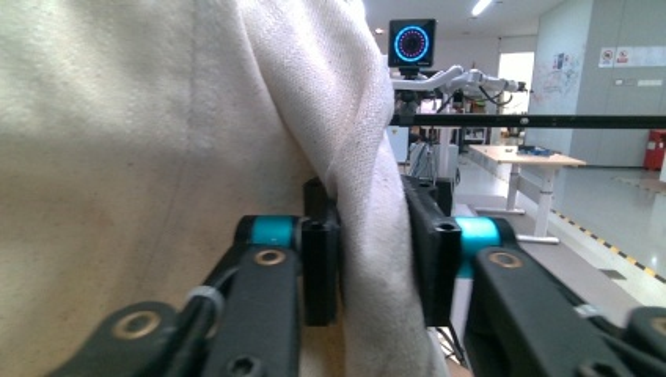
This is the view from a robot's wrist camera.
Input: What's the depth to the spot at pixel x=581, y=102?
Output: 506.5 centimetres.
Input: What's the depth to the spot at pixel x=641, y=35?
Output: 477.0 centimetres.
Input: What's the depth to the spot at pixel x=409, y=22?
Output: 93.4 centimetres.
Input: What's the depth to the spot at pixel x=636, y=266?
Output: 238.8 centimetres.
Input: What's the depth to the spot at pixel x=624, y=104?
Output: 491.4 centimetres.
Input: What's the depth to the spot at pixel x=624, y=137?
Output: 480.6 centimetres.
